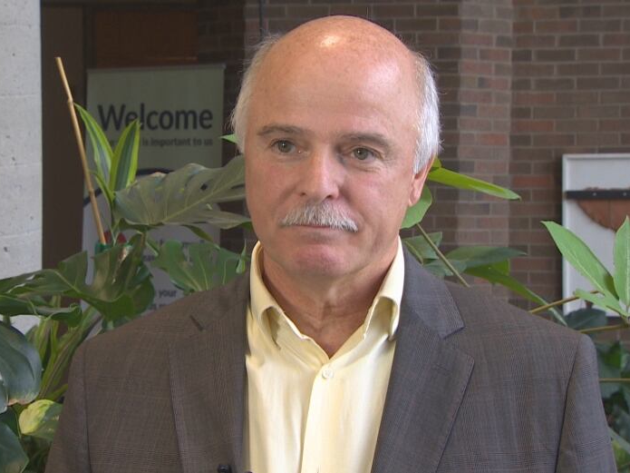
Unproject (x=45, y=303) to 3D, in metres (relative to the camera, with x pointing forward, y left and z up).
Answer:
(4.03, 0.59, -0.15)

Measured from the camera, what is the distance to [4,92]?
17.5 ft

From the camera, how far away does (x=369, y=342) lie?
106 inches

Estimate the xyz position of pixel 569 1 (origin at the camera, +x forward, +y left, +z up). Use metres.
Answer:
(12.29, -1.71, 1.57)

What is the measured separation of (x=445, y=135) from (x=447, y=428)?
30.0 ft

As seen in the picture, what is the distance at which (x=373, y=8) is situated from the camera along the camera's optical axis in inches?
459

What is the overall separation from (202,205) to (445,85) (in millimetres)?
7489

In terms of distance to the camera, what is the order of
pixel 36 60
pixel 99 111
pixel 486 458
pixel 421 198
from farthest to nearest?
pixel 99 111, pixel 36 60, pixel 421 198, pixel 486 458

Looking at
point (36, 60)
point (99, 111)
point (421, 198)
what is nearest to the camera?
point (421, 198)

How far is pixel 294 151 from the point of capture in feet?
8.41

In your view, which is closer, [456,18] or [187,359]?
[187,359]

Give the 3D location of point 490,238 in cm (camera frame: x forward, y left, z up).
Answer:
(1207, -116, -1)

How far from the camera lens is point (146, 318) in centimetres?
294

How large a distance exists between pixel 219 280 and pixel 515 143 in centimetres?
838

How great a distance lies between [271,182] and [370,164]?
0.14m

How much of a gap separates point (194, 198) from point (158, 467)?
166cm

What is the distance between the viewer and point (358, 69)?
8.49 feet

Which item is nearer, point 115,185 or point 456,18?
point 115,185

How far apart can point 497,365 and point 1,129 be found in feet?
9.58

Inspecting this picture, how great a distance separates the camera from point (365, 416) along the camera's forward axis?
2651mm

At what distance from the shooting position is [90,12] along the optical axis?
13.7 m

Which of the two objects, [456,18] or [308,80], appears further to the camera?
[456,18]

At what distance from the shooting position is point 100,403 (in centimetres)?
276
